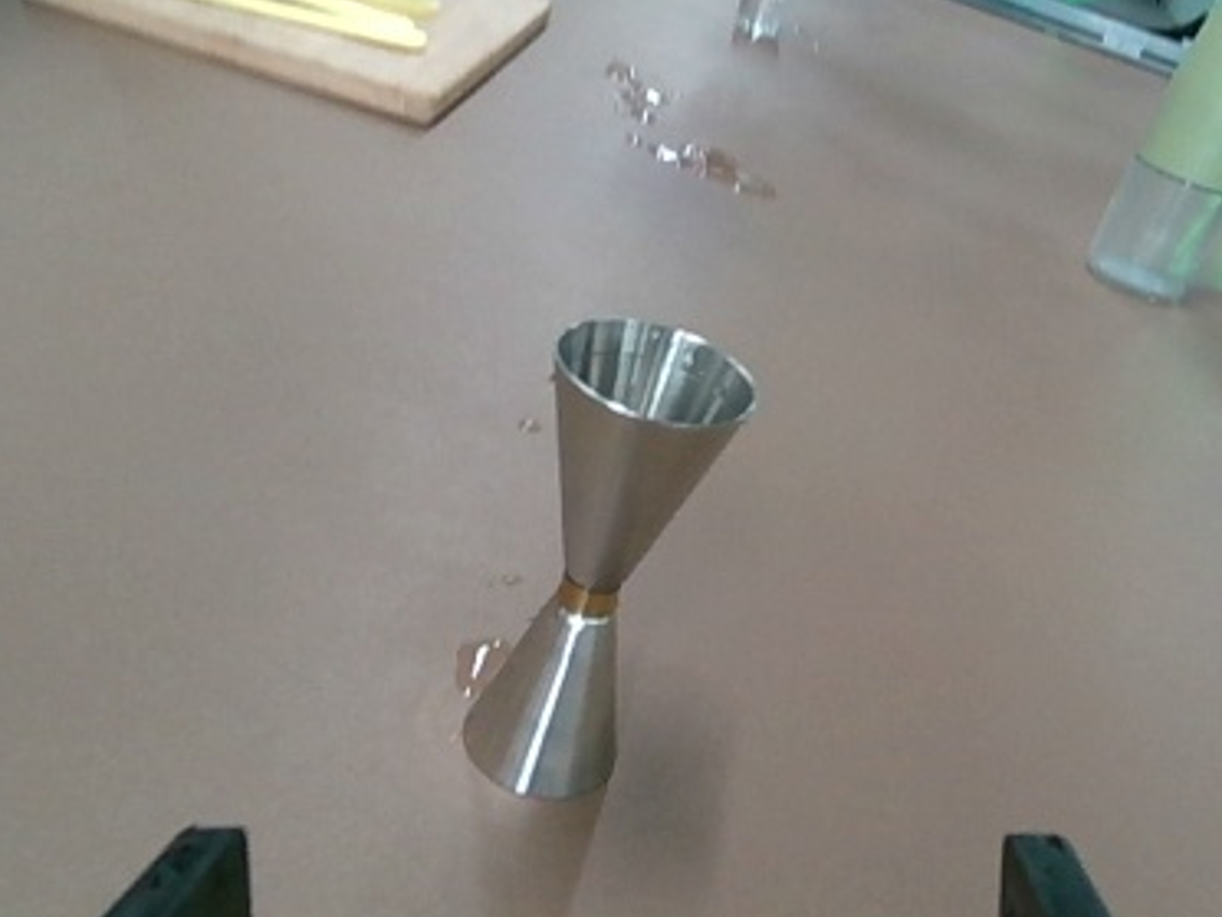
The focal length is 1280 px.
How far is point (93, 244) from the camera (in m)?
0.493
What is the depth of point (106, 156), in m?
0.564
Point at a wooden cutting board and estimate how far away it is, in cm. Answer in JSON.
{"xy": [491, 18], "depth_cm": 90.7}
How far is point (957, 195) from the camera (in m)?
0.951
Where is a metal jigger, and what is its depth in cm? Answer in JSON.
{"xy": [543, 698], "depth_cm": 31.9}
